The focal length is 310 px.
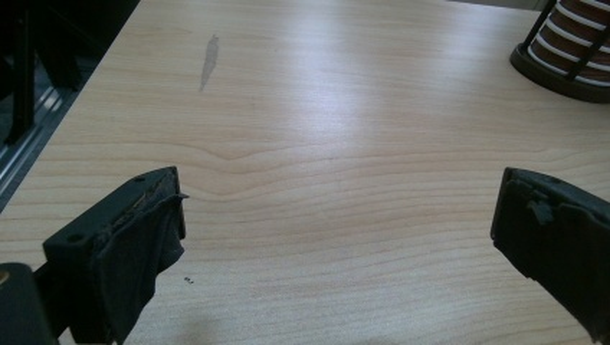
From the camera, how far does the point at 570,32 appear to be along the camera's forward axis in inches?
10.85

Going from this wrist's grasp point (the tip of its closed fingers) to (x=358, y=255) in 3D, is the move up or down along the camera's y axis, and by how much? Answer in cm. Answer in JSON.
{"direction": "down", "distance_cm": 3.6}

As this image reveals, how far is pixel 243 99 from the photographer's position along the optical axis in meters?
0.214

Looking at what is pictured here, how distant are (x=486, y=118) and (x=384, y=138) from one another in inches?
3.84

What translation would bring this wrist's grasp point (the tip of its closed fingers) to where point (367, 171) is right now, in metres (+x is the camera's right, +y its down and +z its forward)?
(0.026, -0.002, 0.069)

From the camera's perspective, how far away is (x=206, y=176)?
0.533ft

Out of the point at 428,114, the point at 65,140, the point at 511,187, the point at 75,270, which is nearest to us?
the point at 75,270

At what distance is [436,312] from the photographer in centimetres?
12.8

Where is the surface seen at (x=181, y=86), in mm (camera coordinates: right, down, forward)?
(-85, -59, 216)

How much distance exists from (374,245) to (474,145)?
0.390 feet

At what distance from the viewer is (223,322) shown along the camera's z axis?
0.375 feet

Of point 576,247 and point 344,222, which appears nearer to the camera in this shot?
point 576,247

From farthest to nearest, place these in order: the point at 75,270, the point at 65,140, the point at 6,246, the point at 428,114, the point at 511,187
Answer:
1. the point at 428,114
2. the point at 65,140
3. the point at 6,246
4. the point at 511,187
5. the point at 75,270

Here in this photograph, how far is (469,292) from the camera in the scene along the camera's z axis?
0.136 metres

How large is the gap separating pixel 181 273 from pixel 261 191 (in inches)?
2.12

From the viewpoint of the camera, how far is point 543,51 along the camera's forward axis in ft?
0.981

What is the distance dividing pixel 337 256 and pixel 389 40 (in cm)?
26.4

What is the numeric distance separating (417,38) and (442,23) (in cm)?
8.1

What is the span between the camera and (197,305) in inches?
4.60

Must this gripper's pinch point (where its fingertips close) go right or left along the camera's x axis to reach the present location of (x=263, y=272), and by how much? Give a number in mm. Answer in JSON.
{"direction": "left", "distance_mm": 27}

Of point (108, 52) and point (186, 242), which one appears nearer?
point (186, 242)

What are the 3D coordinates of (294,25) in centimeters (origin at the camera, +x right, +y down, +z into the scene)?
(-1.1, -15.1, 31.9)

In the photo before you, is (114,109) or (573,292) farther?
(114,109)

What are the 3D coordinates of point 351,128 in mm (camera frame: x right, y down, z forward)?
(31, -29, 208)

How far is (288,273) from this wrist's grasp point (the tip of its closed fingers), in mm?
48

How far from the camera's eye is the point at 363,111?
224mm
